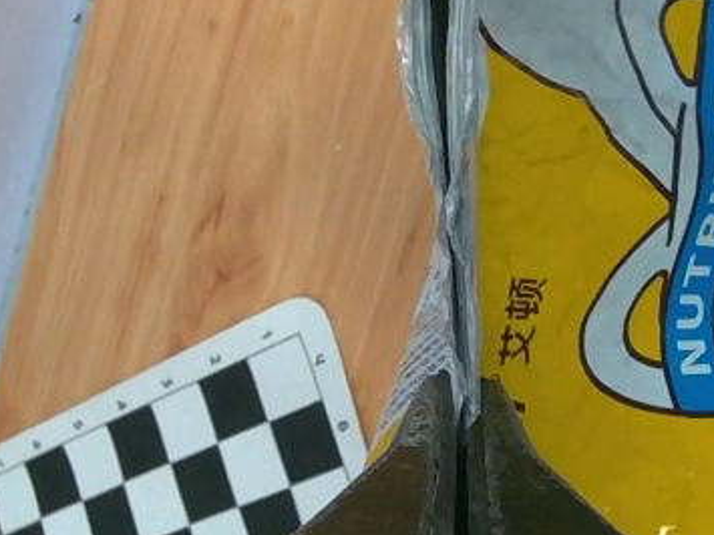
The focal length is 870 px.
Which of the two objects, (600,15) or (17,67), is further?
(17,67)

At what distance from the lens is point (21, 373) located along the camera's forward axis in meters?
0.585

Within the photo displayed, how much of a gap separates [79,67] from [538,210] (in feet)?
1.560

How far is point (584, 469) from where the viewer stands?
15.8cm

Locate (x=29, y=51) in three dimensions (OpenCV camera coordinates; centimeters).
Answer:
(-20.0, -13.4, 57.1)

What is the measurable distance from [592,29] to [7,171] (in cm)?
50.2

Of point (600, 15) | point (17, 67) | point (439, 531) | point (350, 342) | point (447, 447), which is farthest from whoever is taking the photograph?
point (17, 67)

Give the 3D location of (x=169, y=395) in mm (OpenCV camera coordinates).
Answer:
(-106, 74, 519)

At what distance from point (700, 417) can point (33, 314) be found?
49.5cm

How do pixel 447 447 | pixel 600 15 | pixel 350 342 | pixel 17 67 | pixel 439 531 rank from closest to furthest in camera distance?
pixel 439 531 → pixel 447 447 → pixel 600 15 → pixel 350 342 → pixel 17 67

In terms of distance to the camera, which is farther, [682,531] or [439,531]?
[682,531]

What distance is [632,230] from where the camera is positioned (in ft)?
0.531

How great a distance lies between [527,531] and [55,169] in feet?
1.779

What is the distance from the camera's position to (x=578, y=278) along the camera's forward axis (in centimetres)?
15.9

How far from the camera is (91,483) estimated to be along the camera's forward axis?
548mm

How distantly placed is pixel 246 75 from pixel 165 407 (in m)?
0.196

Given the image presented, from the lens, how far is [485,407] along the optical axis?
0.124 m

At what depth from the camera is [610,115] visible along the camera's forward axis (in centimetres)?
15.9

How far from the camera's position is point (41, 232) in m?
0.581

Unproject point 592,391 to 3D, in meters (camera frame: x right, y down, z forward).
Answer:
(0.045, 0.023, 0.160)

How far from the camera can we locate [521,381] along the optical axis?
0.155 meters

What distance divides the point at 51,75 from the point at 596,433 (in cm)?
50.6

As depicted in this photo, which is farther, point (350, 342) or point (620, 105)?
point (350, 342)
